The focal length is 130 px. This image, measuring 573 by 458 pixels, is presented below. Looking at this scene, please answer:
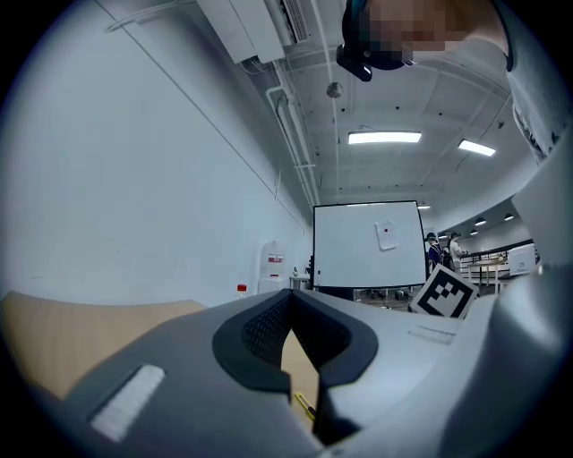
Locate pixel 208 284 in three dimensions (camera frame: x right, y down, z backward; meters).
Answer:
(-0.592, 0.431, -0.875)

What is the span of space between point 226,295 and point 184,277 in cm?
44.5

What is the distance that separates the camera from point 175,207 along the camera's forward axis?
663 millimetres

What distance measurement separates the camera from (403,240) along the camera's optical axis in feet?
3.399

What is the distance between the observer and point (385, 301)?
276.6 centimetres

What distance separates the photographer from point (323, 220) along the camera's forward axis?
137.1 centimetres

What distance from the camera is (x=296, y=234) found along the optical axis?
3.156 metres

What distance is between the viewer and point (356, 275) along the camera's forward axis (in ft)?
3.684

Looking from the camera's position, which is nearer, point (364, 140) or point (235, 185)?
point (235, 185)

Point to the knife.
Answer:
(306, 405)

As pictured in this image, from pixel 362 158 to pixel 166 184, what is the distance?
372.9 centimetres

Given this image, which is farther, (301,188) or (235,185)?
(301,188)

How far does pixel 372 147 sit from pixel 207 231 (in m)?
3.515

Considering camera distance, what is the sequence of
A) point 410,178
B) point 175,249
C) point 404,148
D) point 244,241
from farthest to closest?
point 410,178
point 404,148
point 244,241
point 175,249

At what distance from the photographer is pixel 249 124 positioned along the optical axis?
4.431ft

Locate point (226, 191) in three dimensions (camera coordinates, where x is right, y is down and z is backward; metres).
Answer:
(-0.529, -0.306, -1.095)

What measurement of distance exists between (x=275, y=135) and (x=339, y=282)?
94.62 inches

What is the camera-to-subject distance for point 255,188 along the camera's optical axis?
1.536 m
